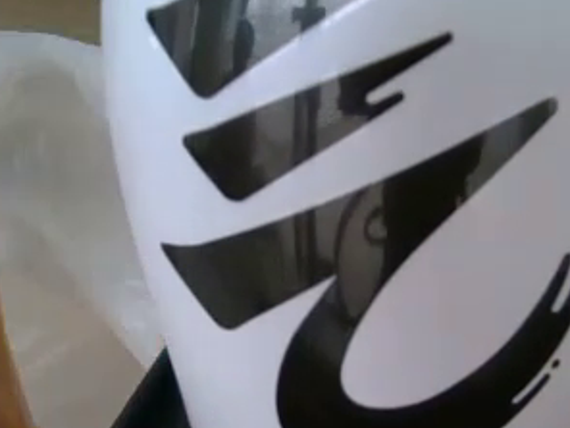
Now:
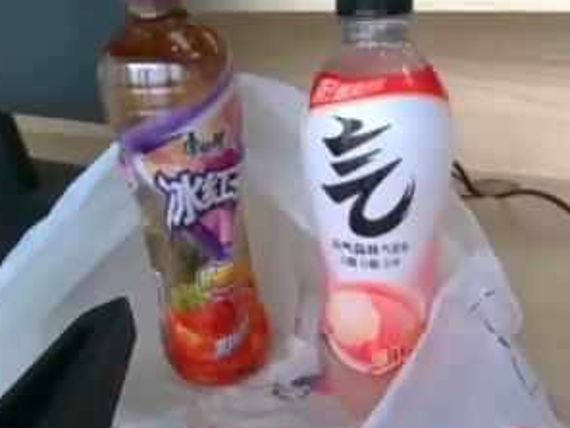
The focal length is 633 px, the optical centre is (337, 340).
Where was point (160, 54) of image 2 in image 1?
out of view
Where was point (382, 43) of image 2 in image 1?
out of view
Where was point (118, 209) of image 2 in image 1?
out of view
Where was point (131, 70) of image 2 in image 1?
out of view
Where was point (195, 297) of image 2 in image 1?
out of view
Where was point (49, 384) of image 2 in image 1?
on the gripper
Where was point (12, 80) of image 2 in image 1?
out of view
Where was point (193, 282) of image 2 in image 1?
out of view
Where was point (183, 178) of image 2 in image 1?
out of view
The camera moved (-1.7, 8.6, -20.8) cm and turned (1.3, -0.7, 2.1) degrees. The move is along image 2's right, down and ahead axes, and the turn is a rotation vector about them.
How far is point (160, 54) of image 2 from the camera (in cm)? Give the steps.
Same point in image 1: out of view, so can't triangulate
Depth ≈ 27.3 cm
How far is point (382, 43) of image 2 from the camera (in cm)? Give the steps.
Same point in image 1: out of view, so can't triangulate
Depth ≈ 24.0 cm
